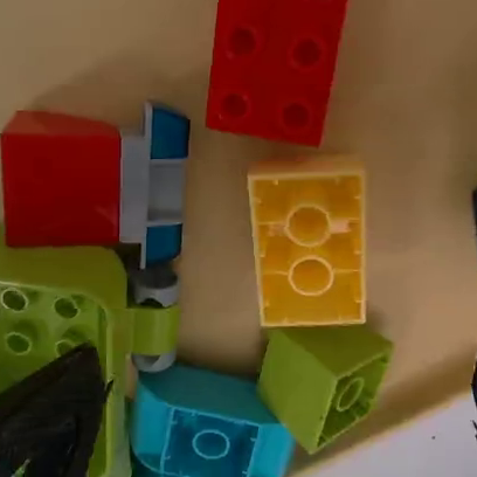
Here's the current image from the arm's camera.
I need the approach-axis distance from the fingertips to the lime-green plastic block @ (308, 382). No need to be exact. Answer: 3 cm
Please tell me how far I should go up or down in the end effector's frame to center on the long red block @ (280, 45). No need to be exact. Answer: 6 cm up
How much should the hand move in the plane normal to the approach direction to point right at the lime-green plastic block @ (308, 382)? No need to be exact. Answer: 1 cm to the right, 4 cm down
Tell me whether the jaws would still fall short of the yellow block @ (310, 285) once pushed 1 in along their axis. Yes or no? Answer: yes
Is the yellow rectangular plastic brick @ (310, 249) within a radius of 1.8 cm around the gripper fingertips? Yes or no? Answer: no
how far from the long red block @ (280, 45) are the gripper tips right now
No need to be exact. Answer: 8 cm
